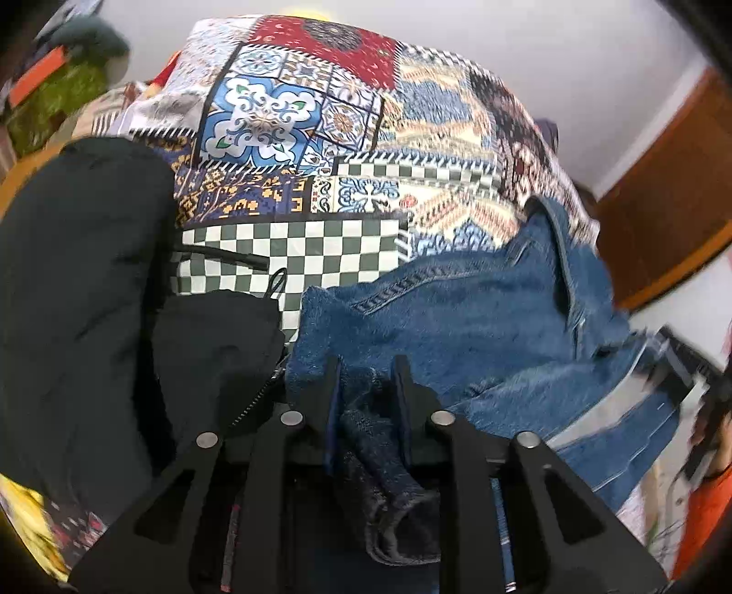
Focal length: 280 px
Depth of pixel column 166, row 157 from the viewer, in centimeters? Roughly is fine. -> Somewhere near 23 cm.
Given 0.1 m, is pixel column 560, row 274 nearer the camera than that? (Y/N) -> N
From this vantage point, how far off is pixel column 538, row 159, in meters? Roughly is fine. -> About 0.35 m from the camera.
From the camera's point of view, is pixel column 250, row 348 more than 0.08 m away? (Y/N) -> Y
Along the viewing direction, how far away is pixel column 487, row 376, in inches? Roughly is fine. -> It's about 6 in away.
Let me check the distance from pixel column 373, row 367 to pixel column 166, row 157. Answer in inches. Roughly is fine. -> ~13 in
